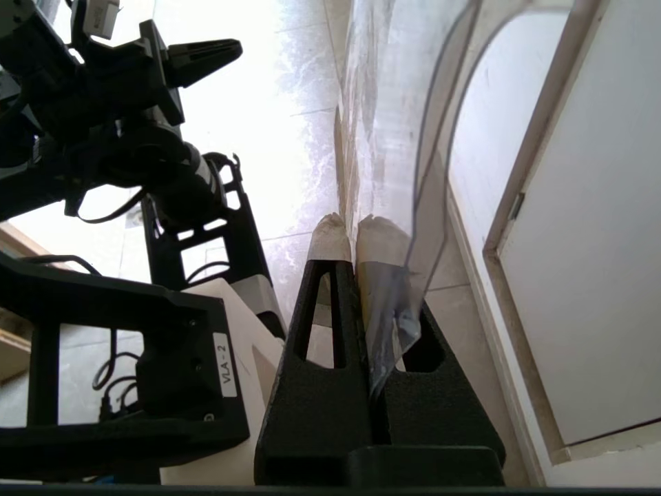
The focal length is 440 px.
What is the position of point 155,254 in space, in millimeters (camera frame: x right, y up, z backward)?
(-229, -9, -581)

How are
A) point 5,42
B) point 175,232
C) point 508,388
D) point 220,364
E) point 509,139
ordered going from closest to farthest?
1. point 220,364
2. point 5,42
3. point 175,232
4. point 509,139
5. point 508,388

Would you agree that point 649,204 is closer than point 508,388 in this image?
Yes

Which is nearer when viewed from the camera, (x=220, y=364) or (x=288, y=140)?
(x=220, y=364)

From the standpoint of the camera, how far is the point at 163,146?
1.557ft

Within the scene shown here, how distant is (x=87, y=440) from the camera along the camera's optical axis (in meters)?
0.181

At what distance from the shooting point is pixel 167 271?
57.0cm

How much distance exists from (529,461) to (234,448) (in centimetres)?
112.9

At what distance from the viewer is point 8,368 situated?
1312mm

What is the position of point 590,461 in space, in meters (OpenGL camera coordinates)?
(0.476, -0.391, -0.830)

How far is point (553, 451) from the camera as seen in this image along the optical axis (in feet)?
3.389

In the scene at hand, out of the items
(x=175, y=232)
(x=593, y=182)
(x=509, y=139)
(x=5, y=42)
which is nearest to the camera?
(x=5, y=42)

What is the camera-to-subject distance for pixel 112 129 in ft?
1.444

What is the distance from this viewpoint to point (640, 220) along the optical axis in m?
0.626

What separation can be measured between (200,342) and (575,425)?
0.956 metres

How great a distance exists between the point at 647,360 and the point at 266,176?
4.603 ft

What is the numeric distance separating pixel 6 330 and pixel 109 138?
1199 mm

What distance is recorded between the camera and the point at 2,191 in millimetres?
452

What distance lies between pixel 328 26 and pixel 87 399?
1.910 metres

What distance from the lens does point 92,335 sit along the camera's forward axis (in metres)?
1.421

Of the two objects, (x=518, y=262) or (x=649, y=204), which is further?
(x=518, y=262)

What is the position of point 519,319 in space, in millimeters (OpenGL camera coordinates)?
(494, -187, -1188)

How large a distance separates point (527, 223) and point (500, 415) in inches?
21.90
